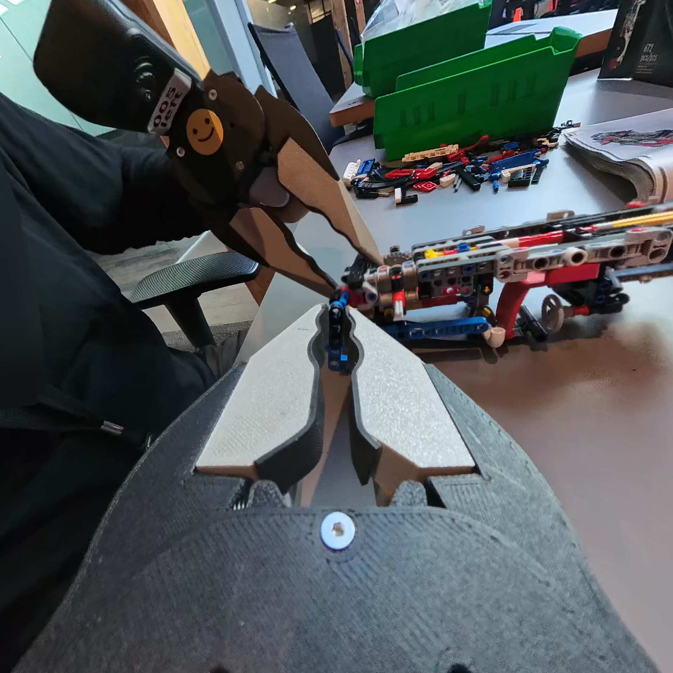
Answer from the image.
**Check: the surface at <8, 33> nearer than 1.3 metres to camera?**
no

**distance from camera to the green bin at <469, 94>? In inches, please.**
about 17.3 inches

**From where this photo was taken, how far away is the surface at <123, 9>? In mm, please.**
about 106 millimetres

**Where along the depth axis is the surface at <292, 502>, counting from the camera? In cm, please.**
about 16.7 centimetres

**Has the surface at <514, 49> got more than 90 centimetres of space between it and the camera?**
no

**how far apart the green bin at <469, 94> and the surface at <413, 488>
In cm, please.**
about 58.9 centimetres

